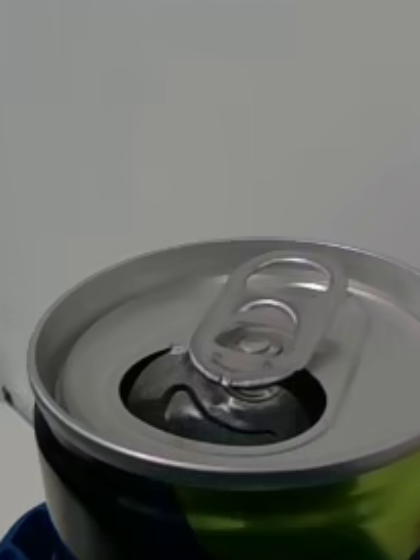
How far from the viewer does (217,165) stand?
46.2 centimetres

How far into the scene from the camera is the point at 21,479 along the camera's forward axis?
2.513 feet

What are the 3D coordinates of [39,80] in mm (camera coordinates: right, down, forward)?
(-131, -155, 622)

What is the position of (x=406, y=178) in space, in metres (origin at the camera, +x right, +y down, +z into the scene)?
(0.087, -0.045, 0.348)

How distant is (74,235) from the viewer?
655mm

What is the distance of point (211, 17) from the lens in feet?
1.396

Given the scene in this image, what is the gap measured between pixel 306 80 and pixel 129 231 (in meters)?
0.230

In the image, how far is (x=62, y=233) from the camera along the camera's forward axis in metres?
0.673

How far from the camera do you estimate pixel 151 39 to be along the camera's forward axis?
478mm

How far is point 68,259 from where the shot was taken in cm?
68.3

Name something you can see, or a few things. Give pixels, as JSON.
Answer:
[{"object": "silver-topped dark can", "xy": [253, 479]}]

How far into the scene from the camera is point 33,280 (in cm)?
75.9
